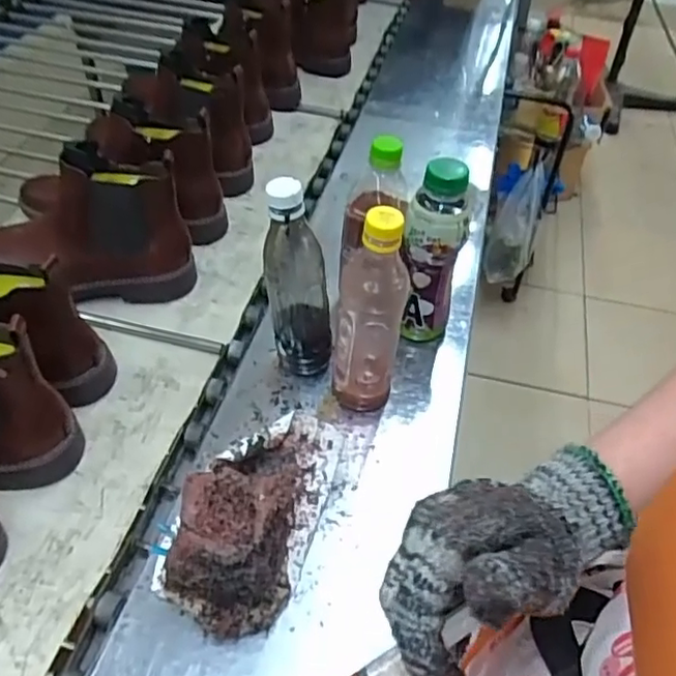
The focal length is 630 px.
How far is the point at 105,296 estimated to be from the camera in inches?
29.34

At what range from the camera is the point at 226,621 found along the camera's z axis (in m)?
0.469

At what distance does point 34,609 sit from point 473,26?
157.8 centimetres

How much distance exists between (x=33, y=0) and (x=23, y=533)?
1270 millimetres

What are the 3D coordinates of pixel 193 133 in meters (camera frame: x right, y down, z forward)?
(-0.173, -0.244, 0.755)

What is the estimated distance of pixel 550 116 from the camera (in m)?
1.424

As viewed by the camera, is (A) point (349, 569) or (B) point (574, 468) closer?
(B) point (574, 468)

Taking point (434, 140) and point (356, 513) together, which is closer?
point (356, 513)

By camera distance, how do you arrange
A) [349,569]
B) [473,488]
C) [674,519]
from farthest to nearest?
[349,569] → [473,488] → [674,519]

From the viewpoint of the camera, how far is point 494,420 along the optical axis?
5.156ft

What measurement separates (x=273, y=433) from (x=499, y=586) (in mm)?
335

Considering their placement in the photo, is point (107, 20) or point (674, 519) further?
point (107, 20)

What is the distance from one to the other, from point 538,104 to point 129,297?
3.500 feet

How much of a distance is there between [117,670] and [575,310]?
162.4 centimetres

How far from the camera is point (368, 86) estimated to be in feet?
3.784

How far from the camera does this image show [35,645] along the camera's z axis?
49.6cm

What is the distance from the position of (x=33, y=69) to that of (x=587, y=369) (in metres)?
1.546

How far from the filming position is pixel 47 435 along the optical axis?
56.3 centimetres

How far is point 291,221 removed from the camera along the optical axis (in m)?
0.524

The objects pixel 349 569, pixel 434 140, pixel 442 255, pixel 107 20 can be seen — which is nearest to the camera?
pixel 349 569

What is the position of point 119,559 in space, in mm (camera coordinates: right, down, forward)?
(-186, 188, 550)

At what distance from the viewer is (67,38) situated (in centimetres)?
129.6

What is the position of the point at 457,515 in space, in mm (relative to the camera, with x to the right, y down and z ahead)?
(60, 89, 320)
